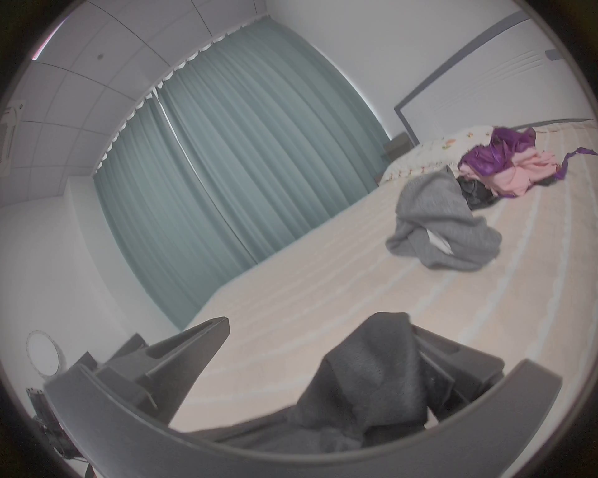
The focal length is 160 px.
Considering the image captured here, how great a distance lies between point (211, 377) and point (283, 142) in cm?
150.3

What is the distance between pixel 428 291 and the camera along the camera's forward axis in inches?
7.25

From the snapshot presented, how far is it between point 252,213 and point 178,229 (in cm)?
82.7

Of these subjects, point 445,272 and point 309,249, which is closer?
point 445,272

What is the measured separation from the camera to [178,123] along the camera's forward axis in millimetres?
1170

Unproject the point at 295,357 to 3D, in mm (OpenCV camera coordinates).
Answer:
(-5, 190, 224)

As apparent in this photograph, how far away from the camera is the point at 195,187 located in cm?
131.6

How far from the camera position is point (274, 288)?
551 mm

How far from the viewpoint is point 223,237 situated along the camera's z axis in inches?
55.84

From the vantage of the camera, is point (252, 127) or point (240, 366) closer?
point (240, 366)

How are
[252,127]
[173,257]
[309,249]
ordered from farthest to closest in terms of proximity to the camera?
1. [173,257]
2. [252,127]
3. [309,249]

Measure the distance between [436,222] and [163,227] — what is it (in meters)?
2.037

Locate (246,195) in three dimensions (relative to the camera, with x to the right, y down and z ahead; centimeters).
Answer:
(-45.7, -37.7, 134.3)

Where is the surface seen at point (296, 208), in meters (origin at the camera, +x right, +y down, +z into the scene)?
(-0.014, -0.259, 1.370)

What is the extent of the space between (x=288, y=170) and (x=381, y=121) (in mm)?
997

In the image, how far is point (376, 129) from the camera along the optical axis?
49.44 inches

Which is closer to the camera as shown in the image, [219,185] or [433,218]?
[433,218]

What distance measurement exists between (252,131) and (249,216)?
2.492ft

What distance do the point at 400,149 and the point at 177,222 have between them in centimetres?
216.7

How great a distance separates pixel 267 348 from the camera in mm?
279

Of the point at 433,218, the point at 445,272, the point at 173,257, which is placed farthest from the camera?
the point at 173,257

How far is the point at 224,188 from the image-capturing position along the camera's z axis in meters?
1.325

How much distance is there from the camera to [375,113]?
1.174 meters
